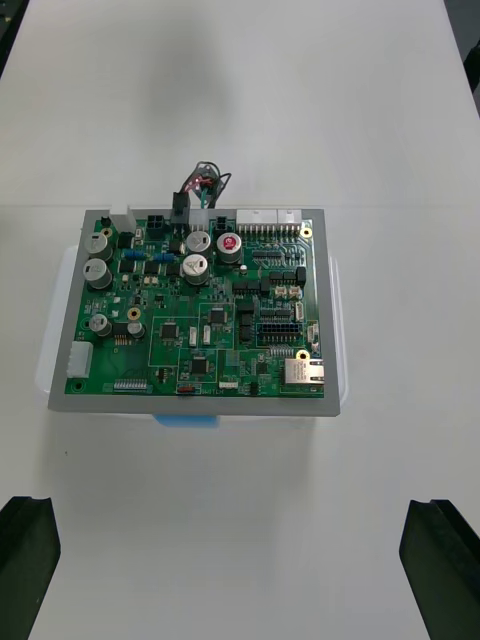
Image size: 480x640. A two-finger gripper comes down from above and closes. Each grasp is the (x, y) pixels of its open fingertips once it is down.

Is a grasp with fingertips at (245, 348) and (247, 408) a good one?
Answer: No

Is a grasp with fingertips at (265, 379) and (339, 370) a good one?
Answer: Yes

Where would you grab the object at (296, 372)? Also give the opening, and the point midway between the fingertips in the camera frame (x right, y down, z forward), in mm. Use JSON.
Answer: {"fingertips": [[301, 347], [304, 404]], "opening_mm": 38, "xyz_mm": [44, 35, 256]}

